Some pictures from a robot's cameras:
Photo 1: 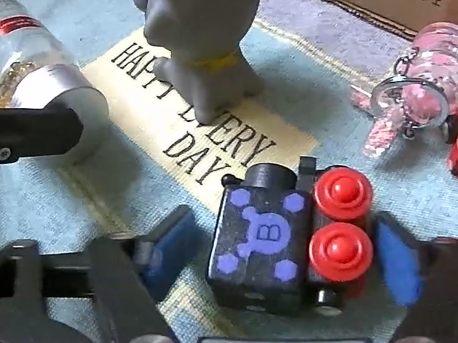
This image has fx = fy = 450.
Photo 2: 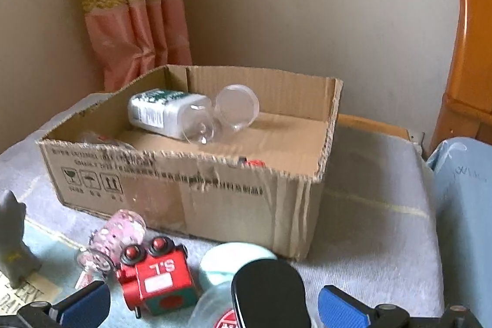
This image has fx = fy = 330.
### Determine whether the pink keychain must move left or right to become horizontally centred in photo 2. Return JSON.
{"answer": "right"}

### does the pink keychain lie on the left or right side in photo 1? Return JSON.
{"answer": "right"}

